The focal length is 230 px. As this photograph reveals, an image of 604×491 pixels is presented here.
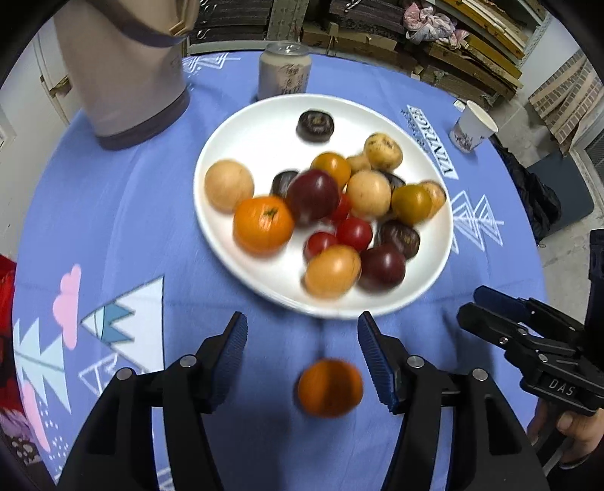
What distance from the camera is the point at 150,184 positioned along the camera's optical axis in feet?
0.67

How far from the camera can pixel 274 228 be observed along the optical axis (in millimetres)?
162

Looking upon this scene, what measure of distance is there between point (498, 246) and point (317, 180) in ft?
1.01

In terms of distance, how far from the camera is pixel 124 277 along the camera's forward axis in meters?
0.17

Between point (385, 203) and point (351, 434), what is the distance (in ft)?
0.68

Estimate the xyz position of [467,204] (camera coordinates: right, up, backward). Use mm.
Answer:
(240, 78, -273)

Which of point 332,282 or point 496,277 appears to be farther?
point 496,277

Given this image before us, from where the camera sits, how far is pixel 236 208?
169mm

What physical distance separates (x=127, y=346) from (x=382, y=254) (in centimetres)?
23.0

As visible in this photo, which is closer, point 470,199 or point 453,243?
point 453,243

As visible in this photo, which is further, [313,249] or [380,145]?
[380,145]

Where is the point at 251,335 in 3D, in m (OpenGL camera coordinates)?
(-0.042, -0.062, -0.176)

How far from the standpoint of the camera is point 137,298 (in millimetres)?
167

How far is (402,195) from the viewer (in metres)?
0.18

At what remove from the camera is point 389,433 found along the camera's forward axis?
0.16m

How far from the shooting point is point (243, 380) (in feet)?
0.54

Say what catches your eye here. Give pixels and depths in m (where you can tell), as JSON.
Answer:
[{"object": "drink can", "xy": [284, 72], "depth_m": 0.207}, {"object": "white plate", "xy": [241, 127], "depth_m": 0.215}, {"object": "paper cup", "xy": [472, 127], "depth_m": 0.271}, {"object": "beige thermos jug", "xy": [124, 76]}, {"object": "small orange fruit", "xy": [329, 388], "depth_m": 0.137}]

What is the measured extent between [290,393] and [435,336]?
0.500ft
